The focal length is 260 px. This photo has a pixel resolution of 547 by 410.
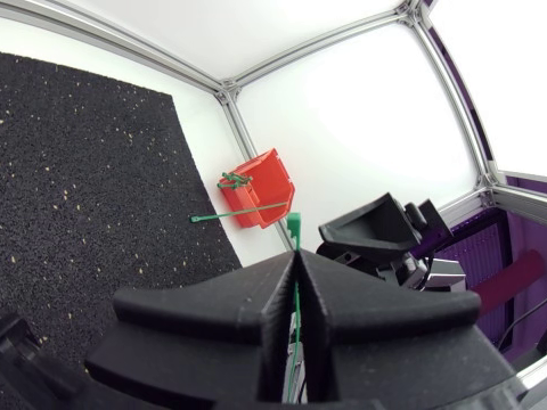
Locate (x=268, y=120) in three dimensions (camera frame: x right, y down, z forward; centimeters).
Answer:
(-2.1, -29.4, 86.5)

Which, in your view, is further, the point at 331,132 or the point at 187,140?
the point at 331,132

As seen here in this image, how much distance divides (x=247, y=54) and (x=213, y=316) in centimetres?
82.9

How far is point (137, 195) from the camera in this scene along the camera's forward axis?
0.334m

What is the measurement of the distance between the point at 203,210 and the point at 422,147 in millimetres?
719

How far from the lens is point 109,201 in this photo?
0.927ft

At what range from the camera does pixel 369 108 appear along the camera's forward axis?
0.774 meters

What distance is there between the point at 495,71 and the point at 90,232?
909mm

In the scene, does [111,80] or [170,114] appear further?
[170,114]

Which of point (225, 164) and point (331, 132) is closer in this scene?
point (225, 164)

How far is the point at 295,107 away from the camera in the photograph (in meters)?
0.834

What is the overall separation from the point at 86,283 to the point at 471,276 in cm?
325.8

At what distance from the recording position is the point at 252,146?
2.862 ft

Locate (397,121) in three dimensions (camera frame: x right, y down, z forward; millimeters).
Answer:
(411, -277, 759)

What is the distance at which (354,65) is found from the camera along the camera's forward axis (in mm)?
755

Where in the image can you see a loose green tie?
(241,213)

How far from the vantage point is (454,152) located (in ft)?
2.383

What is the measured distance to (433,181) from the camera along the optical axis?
0.767m
